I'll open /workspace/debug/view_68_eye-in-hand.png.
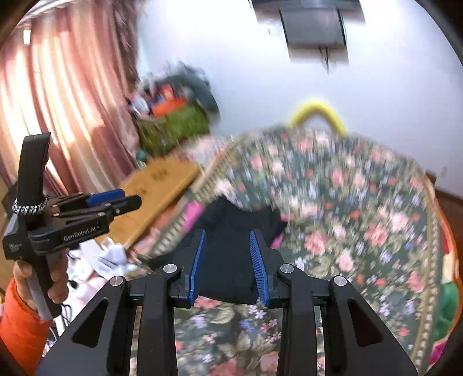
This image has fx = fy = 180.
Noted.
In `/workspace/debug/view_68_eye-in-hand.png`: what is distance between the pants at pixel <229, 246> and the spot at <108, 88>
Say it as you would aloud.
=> one hundred seventy-nine centimetres
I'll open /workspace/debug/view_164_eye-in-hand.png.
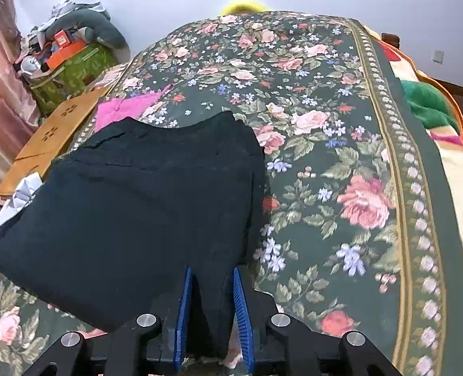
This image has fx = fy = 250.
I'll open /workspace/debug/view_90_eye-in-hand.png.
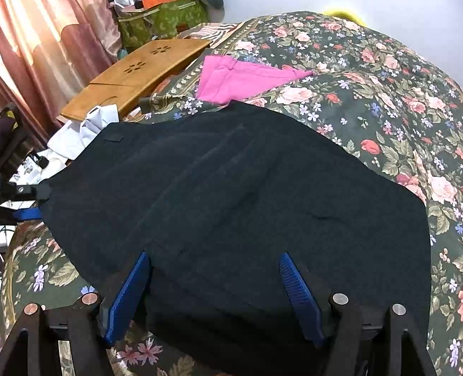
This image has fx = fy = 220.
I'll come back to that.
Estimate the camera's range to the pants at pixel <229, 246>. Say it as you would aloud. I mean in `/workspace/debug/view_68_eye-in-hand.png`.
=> thirty-four centimetres
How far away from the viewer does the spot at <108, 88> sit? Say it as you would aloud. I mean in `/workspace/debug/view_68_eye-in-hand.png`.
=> one hundred twenty-one centimetres
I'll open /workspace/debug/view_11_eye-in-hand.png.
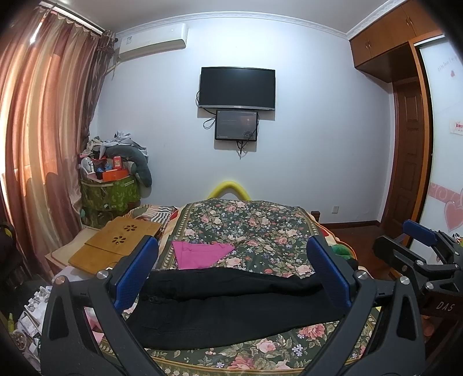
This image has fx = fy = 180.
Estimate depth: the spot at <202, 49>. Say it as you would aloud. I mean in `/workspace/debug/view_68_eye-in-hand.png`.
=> one hundred seventeen centimetres
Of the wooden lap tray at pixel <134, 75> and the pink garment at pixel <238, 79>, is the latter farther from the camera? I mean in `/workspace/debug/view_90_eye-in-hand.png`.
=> nope
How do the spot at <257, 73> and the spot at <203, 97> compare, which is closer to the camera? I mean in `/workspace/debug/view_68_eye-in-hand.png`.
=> the spot at <257, 73>
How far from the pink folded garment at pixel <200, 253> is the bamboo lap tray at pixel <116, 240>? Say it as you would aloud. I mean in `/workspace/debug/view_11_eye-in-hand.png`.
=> forty-five centimetres
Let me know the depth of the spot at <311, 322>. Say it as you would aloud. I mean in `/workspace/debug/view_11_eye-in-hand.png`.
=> twenty-seven centimetres
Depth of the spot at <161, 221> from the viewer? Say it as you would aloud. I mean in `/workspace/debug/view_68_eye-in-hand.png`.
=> fifty-nine centimetres
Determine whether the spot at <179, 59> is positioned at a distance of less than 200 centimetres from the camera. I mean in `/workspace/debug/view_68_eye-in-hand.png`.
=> yep
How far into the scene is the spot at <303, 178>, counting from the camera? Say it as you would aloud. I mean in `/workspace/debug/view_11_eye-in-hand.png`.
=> one hundred eighty-one centimetres
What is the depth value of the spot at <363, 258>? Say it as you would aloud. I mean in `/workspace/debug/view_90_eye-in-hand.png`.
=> twelve centimetres
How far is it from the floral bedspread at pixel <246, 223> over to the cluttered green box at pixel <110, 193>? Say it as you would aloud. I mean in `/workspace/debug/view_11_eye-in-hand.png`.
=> one hundred twenty-eight centimetres
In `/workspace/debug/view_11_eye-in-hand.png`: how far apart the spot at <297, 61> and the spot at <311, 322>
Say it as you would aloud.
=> two hundred eleven centimetres
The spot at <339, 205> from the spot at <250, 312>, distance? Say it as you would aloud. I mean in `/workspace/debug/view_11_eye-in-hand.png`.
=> two hundred two centimetres
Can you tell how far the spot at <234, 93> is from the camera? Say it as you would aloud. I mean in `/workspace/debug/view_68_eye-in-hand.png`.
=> one hundred thirty-five centimetres
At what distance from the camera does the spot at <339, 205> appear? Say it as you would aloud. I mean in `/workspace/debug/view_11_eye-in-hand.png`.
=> one hundred ninety centimetres
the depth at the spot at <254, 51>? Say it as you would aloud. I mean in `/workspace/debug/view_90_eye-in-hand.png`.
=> forty-nine centimetres
